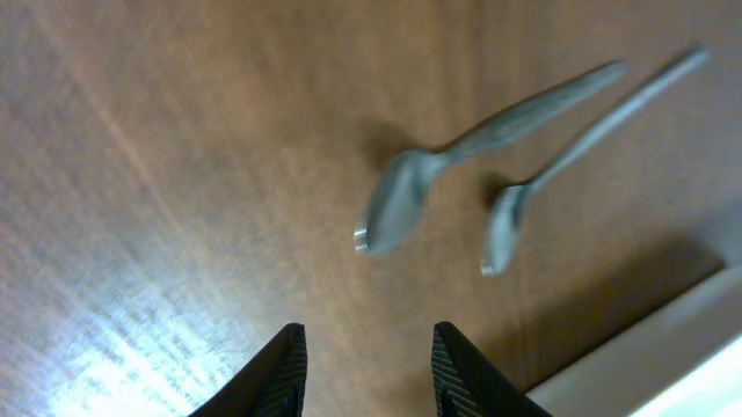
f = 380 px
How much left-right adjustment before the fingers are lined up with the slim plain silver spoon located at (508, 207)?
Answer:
right: 0.056 m
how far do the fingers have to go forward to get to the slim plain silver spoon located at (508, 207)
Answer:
approximately 0.065 m
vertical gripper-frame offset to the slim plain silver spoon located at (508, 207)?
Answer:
up: 0.006 m
